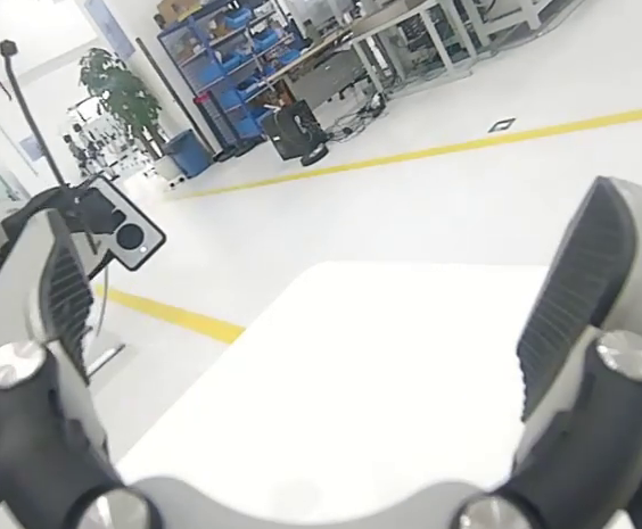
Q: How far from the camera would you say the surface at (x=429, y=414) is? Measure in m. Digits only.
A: 0.5
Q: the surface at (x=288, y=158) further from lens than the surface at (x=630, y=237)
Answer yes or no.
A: yes
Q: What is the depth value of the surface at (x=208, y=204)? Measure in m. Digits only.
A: 4.2
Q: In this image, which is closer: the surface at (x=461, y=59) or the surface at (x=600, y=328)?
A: surface at (x=600, y=328)
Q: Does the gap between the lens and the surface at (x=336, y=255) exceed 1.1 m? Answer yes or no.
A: yes
